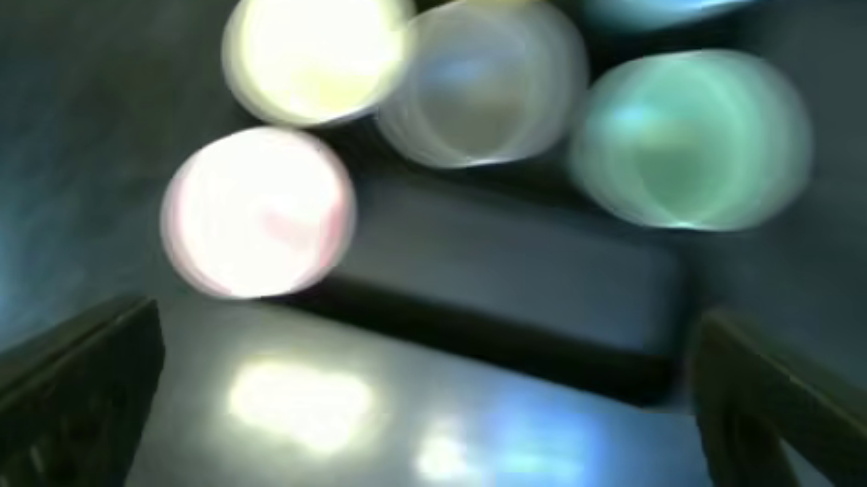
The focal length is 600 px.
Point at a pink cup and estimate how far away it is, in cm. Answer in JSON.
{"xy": [258, 210], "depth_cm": 25.4}
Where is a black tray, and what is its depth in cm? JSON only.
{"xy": [557, 293], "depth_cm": 34.2}
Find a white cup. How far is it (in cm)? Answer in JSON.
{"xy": [311, 35], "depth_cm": 28.0}
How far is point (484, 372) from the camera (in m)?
0.341
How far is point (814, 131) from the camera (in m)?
0.346
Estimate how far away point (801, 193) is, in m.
0.343
